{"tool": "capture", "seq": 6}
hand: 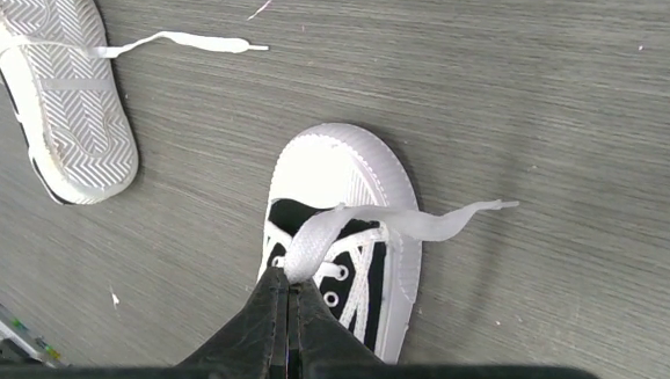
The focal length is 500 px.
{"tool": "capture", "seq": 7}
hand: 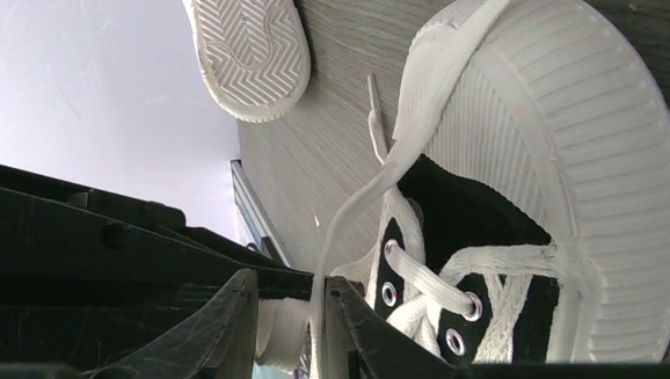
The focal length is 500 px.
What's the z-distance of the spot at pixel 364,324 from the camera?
3.8 inches.

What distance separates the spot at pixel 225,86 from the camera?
13.6 inches.

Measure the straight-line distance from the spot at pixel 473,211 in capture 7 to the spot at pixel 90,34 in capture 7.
25.5 inches.

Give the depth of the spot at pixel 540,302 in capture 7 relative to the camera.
5.0 inches.

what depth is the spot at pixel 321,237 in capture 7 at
16.7 inches.

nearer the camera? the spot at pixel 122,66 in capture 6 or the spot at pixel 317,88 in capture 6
The spot at pixel 317,88 in capture 6.

